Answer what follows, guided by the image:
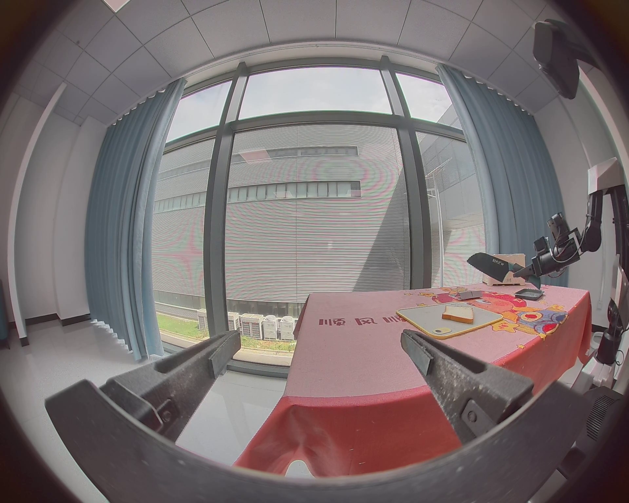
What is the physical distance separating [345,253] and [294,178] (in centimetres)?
64.7

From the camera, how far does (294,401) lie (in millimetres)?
156

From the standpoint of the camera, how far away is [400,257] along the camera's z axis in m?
1.164

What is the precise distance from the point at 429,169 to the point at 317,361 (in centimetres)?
151.8

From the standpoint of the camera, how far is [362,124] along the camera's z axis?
1.138m

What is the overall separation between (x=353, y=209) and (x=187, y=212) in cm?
133.7

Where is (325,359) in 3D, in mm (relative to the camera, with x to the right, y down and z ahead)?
(17, 175, 255)

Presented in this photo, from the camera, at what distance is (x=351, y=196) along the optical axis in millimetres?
1166

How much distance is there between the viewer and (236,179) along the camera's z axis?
3.914ft

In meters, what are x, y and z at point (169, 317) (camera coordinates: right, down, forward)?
(-1.355, 0.599, 1.238)

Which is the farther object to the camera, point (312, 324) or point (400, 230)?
point (400, 230)

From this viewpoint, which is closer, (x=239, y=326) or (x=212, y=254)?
(x=212, y=254)

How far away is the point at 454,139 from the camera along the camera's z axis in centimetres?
112.0

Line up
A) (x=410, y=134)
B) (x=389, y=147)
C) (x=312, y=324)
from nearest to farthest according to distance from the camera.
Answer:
(x=312, y=324) < (x=410, y=134) < (x=389, y=147)

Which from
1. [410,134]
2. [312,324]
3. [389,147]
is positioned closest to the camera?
[312,324]

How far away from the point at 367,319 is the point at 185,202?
158.4 cm

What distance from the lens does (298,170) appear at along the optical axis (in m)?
1.175

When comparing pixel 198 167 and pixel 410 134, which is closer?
pixel 410 134

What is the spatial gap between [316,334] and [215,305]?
1.046 m

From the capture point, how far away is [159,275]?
1.241 meters

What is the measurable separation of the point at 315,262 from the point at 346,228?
1.049 feet

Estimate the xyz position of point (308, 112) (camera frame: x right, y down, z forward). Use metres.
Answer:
(-0.048, -1.110, 1.123)

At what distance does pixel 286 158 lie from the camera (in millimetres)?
1177
